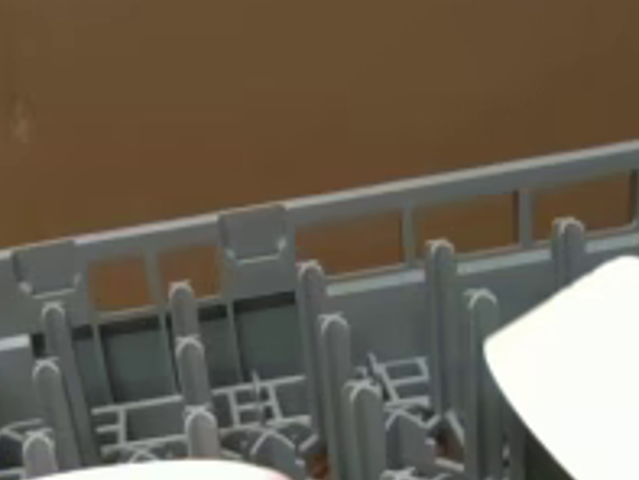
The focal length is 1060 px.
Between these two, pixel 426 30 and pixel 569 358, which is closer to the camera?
pixel 569 358

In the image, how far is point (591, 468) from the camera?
0.905ft

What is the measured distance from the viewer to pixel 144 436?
0.47 meters

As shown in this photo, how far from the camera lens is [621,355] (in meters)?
0.30

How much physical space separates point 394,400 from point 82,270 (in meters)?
0.15

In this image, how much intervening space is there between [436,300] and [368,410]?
12.0 centimetres

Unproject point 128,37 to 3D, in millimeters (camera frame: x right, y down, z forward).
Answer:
(-103, -107, 564)

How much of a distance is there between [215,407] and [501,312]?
13.4cm

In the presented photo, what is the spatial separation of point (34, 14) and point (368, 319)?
24.3cm

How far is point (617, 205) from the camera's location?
0.51 meters

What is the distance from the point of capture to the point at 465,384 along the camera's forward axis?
1.434 feet

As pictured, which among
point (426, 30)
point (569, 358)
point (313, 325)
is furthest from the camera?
point (426, 30)

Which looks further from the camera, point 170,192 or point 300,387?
point 170,192

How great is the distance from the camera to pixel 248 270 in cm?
47.8

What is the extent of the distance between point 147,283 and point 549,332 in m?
0.22

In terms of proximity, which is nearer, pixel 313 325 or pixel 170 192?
pixel 313 325

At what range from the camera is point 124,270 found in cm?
47.8

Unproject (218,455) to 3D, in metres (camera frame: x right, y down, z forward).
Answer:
(-0.042, 0.089, 0.430)

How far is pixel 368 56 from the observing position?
0.58 metres

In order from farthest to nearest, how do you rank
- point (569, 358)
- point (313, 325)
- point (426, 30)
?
point (426, 30)
point (313, 325)
point (569, 358)

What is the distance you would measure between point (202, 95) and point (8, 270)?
0.17 metres

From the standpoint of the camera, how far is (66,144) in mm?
580

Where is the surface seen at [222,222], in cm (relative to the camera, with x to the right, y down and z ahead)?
(-4.4, -0.7, 47.0)
